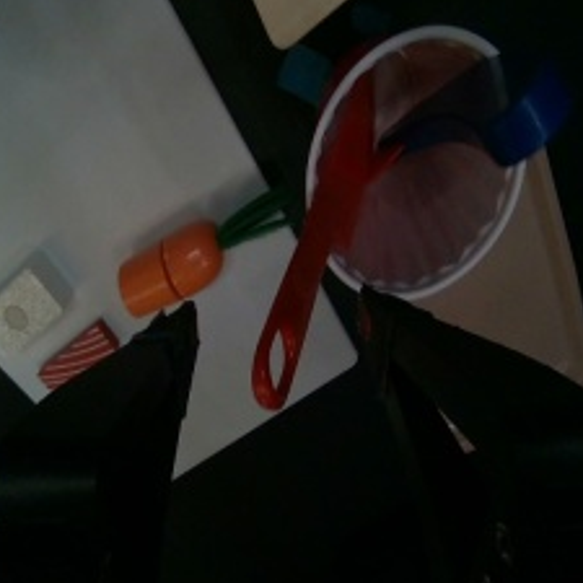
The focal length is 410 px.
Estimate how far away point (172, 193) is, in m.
0.309
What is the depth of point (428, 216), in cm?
24.4
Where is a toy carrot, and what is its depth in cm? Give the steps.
Position in the image: (187, 257)
Edge pixels: (122, 300), (286, 201)
Size in pixels = √((286 - 122)² + (300 - 201)²) = 192 px
Real size ≈ 13.3 cm
Depth = focal length × real size / size in pixels = 410 × 13.3 / 192 = 28.4 cm
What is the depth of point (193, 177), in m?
0.305
